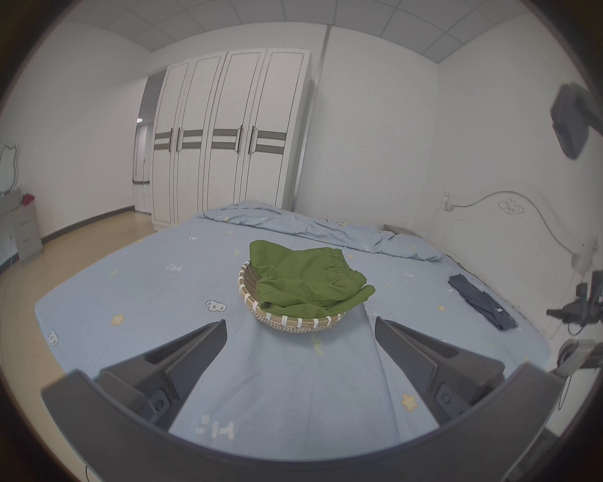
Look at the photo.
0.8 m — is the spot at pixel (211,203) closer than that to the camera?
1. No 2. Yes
1. No
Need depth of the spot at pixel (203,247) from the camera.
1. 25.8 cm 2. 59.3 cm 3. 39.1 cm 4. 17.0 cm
2. 59.3 cm
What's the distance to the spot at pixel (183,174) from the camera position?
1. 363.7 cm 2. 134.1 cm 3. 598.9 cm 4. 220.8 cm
2. 134.1 cm
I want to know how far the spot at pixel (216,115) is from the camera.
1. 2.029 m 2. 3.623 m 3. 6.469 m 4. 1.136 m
4. 1.136 m
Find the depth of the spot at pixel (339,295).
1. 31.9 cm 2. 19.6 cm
1. 31.9 cm
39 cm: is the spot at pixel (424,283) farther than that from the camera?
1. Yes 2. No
1. Yes
